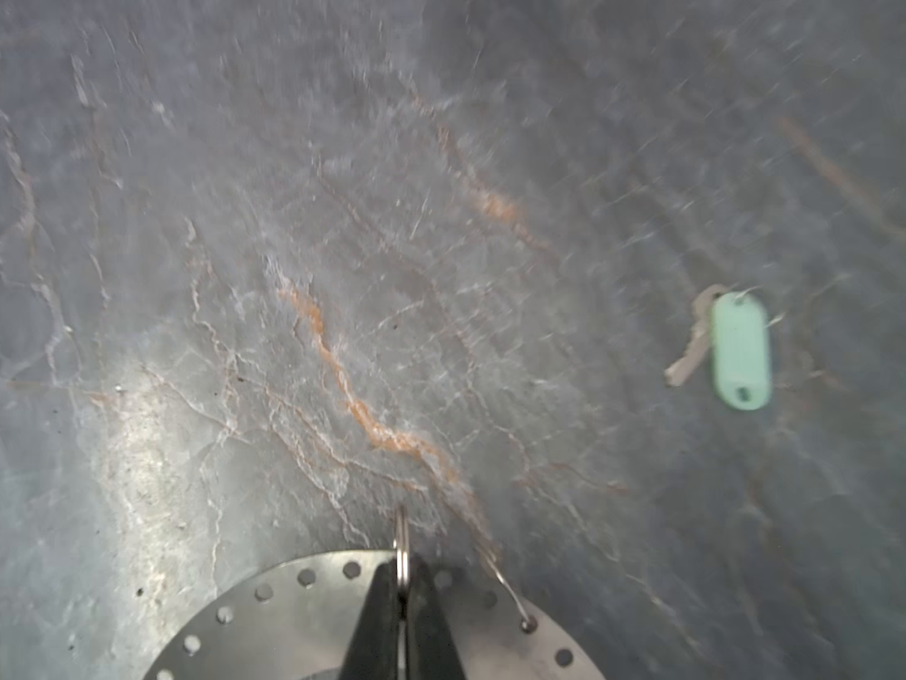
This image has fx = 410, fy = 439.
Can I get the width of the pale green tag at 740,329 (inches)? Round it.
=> 1
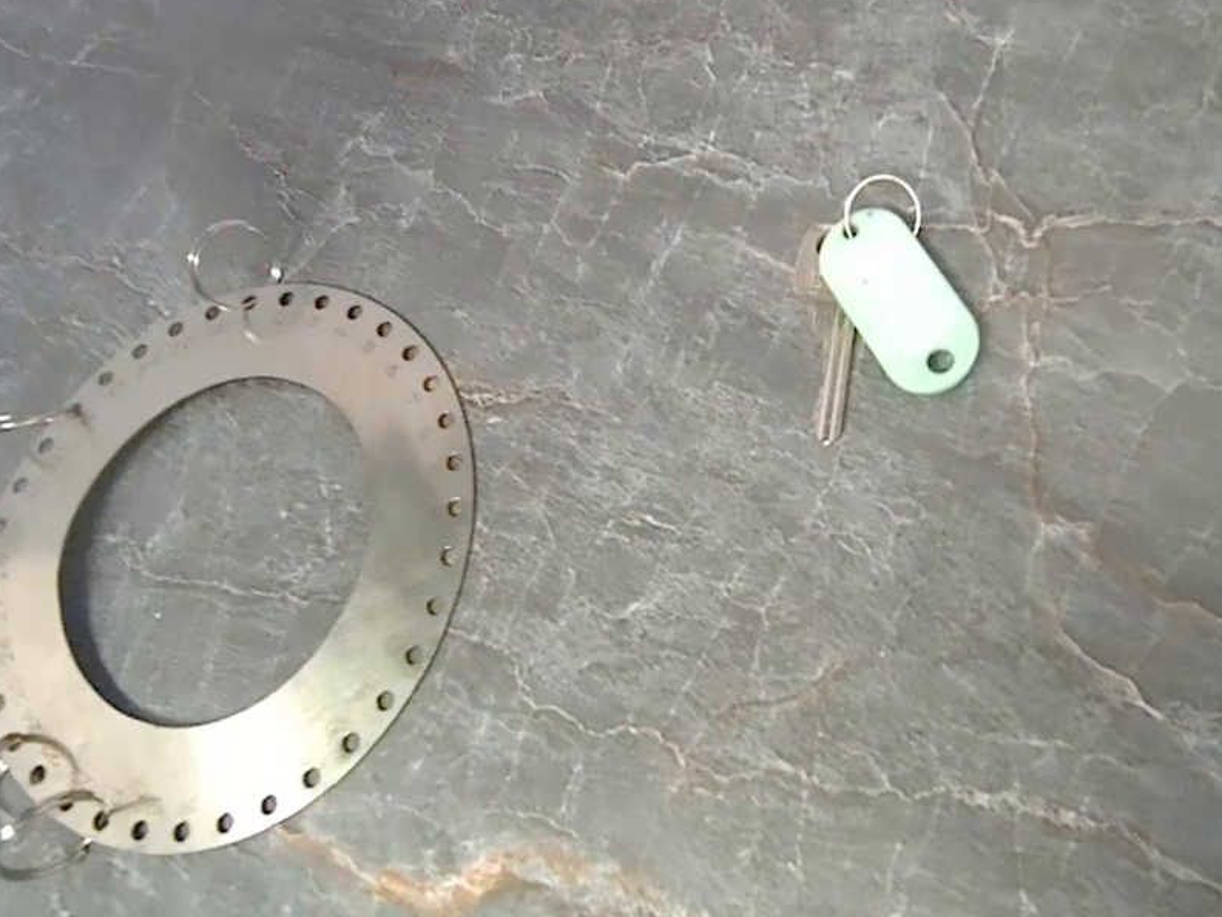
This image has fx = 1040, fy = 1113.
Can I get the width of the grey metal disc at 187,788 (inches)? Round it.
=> 5
